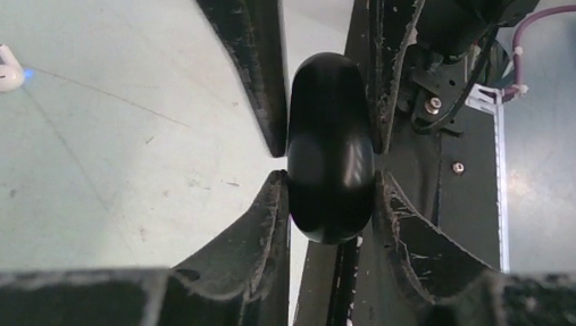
Q: Report the depth value at the surface at (x=430, y=93).
1: 391 millimetres
2: 803 millimetres
3: 191 millimetres
4: 93 millimetres
A: 1
Q: Report the depth value at the surface at (x=1, y=206).
1: 186 millimetres
2: 273 millimetres
A: 2
Q: Report the depth value at the surface at (x=492, y=178).
1: 797 millimetres
2: 393 millimetres
3: 3287 millimetres
4: 1619 millimetres
A: 2
